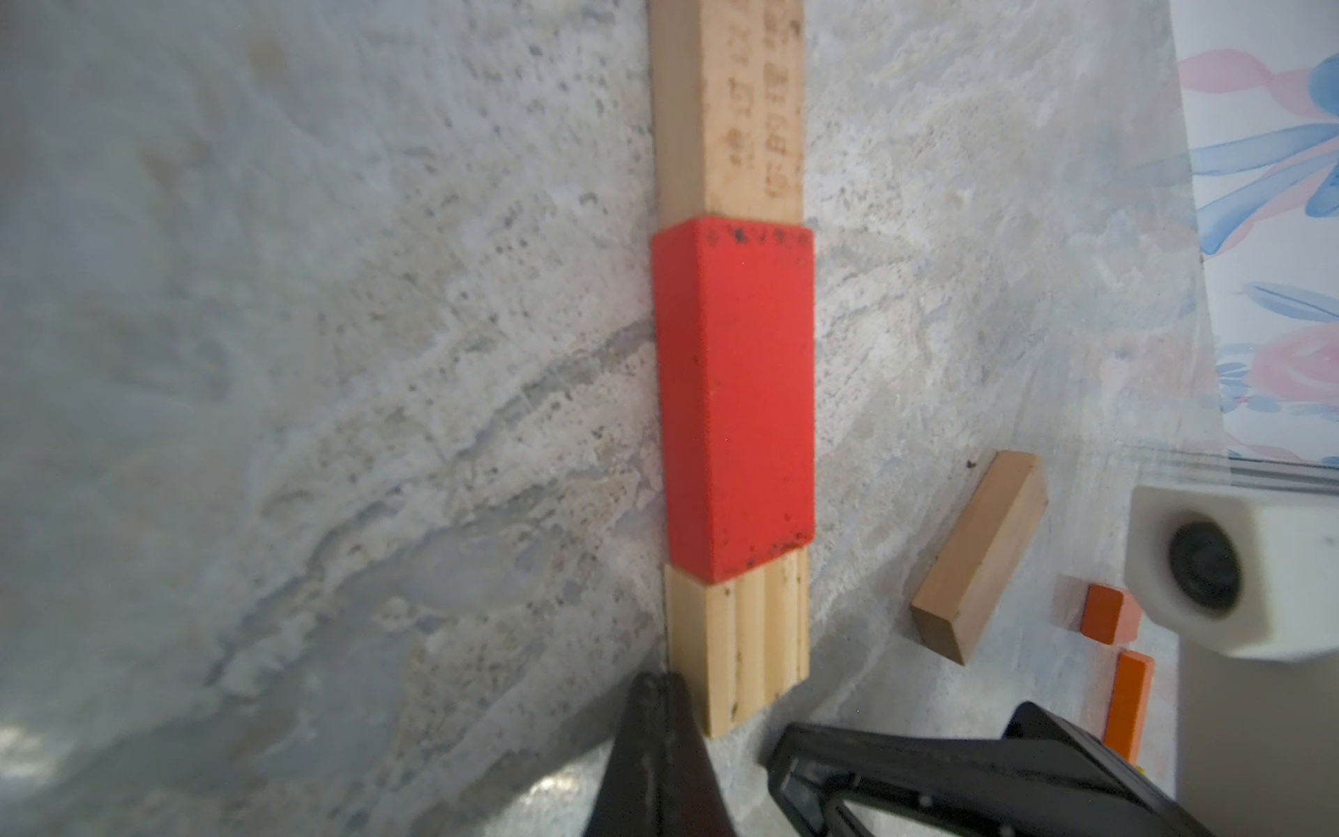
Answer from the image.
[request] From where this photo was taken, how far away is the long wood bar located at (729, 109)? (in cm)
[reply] 7.3 cm.
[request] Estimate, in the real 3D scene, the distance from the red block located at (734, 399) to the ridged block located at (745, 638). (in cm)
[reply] 4.3 cm.
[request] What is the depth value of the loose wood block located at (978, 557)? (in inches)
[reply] 6.0 in.
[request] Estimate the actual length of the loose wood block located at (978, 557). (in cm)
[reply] 7.6 cm.
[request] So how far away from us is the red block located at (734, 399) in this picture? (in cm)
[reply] 8.0 cm.
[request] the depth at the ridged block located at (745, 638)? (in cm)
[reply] 8.9 cm.
